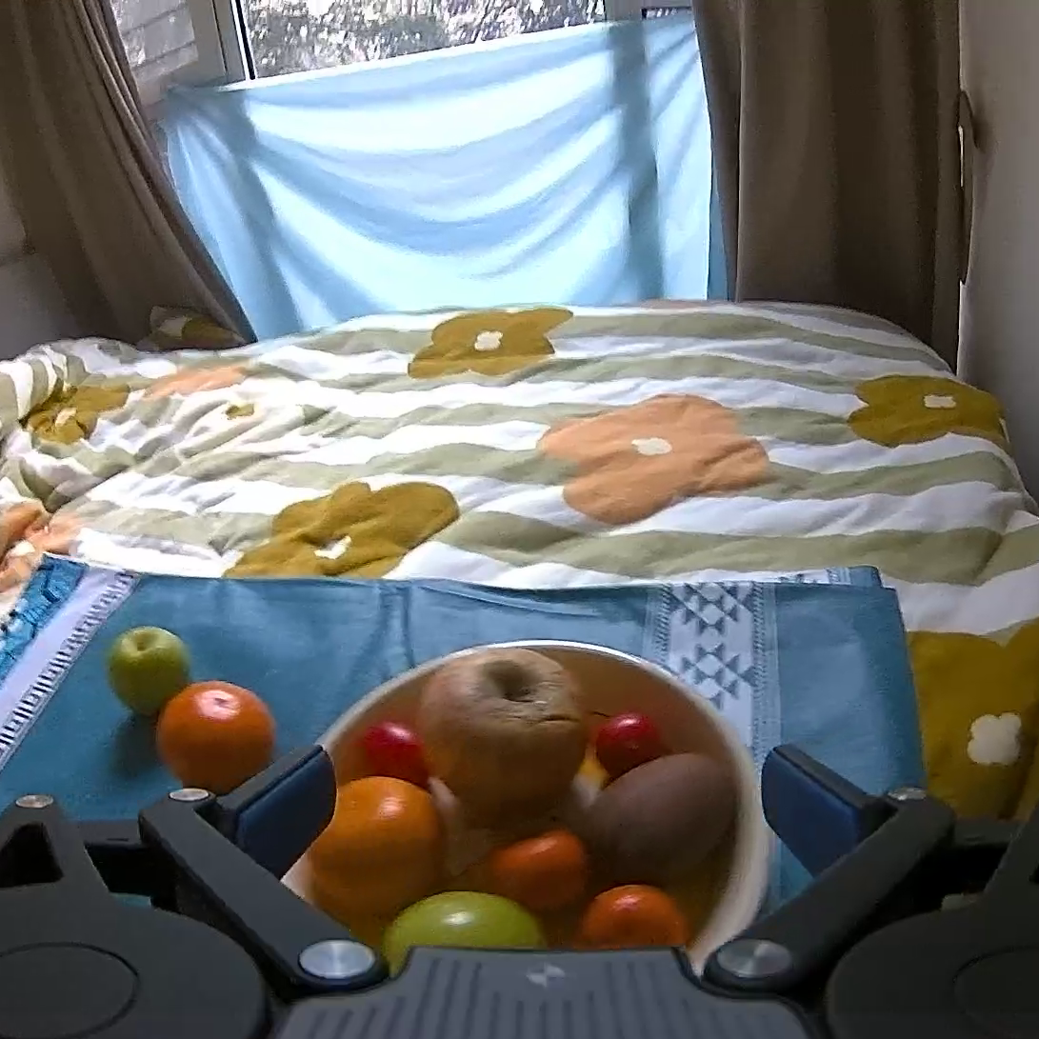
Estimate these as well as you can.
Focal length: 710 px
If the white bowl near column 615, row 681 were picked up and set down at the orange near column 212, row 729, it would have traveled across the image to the left.
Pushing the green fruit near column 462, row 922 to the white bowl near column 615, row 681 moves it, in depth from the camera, farther
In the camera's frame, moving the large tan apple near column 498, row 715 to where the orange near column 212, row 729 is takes 5.6 in to the left, 0.7 in down and 1.7 in forward.
